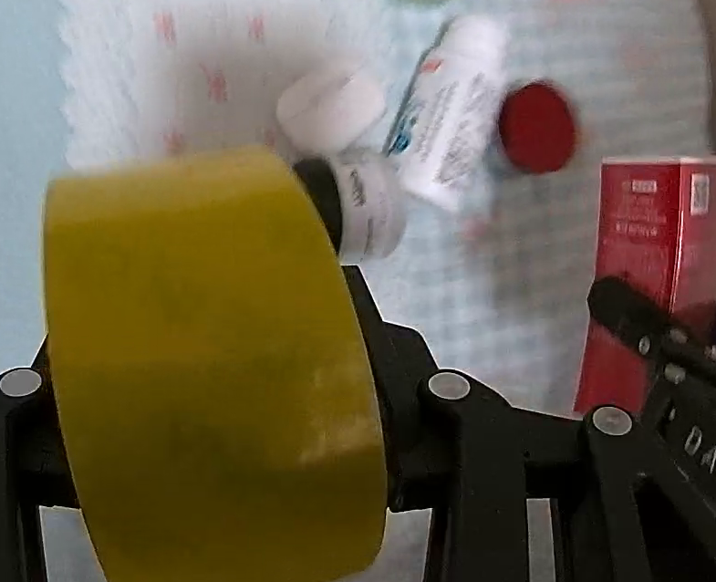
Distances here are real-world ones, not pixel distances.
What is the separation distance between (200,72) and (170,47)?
0.02 meters

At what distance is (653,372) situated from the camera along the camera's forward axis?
185mm

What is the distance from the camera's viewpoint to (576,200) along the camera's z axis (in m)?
0.36

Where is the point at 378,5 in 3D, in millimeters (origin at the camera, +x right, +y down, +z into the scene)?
(17, -168, 305)

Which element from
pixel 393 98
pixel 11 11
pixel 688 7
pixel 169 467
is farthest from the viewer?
pixel 688 7

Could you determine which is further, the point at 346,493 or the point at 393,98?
the point at 393,98

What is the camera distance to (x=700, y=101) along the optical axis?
1.405 ft

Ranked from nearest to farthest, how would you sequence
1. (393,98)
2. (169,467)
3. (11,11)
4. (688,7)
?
1. (169,467)
2. (11,11)
3. (393,98)
4. (688,7)

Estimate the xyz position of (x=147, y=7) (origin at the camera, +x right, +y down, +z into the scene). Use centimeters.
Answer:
(-11.0, -15.0, 25.6)

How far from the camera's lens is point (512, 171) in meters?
0.34

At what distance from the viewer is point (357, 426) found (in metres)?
0.07

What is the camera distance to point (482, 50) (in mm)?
314

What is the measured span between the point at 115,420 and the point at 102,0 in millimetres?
271

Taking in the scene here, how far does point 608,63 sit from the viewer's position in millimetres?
375

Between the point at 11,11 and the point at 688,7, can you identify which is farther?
the point at 688,7

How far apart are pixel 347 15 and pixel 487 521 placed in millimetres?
302

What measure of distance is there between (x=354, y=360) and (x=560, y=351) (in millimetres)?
326

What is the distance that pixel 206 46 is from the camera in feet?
0.89

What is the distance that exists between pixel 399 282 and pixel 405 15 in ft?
0.53

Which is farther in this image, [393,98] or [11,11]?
[393,98]

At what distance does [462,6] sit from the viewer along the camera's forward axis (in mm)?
324

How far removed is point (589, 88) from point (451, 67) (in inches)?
5.10

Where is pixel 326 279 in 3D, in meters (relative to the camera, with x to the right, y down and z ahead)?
(-0.004, -0.002, 0.077)
